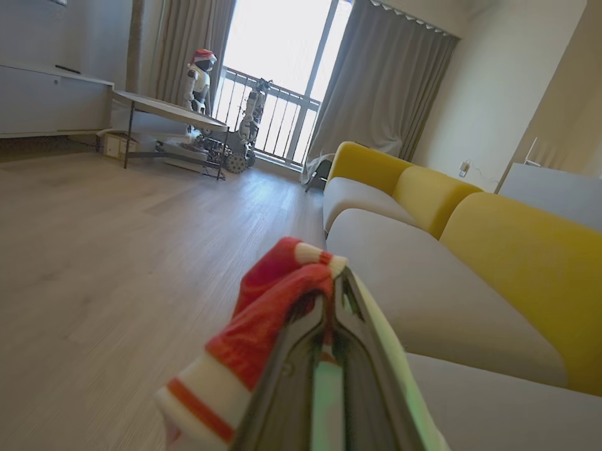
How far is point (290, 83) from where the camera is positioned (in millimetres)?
3924

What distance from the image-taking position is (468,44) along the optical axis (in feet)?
10.744

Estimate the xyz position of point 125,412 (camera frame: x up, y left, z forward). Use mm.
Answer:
(-392, 365, 668)

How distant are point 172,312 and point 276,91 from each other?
11.567ft

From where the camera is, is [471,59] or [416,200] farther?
[471,59]

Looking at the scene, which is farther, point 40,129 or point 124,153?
point 124,153

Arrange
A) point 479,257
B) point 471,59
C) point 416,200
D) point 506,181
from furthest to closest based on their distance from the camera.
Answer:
point 471,59 > point 416,200 > point 506,181 > point 479,257

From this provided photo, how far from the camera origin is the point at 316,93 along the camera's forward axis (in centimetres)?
398.8

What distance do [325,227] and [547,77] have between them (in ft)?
5.350

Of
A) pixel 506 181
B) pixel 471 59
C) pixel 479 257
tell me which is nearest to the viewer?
pixel 479 257

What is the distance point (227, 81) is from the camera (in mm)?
3683

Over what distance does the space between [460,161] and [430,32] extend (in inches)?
86.31

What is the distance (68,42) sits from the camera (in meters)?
2.276

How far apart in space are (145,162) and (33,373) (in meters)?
2.197

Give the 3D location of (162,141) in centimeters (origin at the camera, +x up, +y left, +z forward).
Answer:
(68.5, 111.8, 260.4)

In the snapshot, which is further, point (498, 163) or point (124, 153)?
point (124, 153)

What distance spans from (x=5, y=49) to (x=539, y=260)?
2.880 meters

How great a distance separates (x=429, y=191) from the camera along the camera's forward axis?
79.08 inches

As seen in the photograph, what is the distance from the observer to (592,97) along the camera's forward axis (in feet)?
5.460

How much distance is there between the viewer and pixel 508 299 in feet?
3.277

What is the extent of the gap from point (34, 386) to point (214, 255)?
2.726 feet

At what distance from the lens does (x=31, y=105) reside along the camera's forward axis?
5.573ft

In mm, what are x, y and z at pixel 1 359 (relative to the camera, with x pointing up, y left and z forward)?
(-293, 650, 698)
